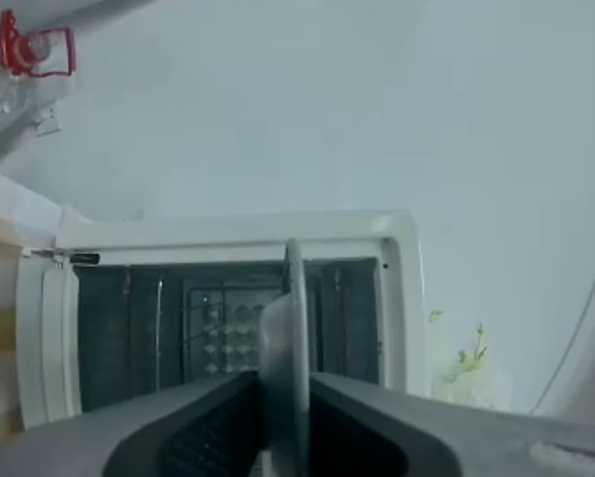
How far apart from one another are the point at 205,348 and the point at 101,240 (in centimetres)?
28.8

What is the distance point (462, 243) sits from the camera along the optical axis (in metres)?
0.66

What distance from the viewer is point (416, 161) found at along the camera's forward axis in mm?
591

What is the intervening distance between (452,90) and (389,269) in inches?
23.97

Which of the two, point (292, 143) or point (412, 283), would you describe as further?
point (292, 143)

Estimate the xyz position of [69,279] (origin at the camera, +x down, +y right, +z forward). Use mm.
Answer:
(29, -159, 150)

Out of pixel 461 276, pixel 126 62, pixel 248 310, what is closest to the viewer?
pixel 248 310

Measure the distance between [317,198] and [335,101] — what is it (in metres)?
0.21

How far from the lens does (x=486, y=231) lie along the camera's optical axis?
655mm

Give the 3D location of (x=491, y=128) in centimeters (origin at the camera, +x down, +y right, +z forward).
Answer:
(-26.7, 48.2, 57.7)

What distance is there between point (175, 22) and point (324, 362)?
0.71 metres

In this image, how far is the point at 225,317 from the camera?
0.39 metres

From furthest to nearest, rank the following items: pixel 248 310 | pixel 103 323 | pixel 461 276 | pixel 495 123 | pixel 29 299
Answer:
pixel 461 276
pixel 495 123
pixel 248 310
pixel 103 323
pixel 29 299

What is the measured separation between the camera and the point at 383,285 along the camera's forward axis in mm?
159

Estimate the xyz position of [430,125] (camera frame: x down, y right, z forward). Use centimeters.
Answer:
(-25.6, 30.6, 56.9)

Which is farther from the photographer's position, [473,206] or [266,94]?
[473,206]

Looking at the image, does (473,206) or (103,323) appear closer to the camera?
(103,323)

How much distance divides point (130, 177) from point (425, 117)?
2.237 ft

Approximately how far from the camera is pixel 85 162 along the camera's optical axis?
1.712 feet

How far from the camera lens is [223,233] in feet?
0.51

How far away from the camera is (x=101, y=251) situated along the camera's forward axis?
152 mm

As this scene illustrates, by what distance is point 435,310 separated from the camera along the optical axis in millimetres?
705

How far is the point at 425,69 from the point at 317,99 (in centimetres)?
26.1
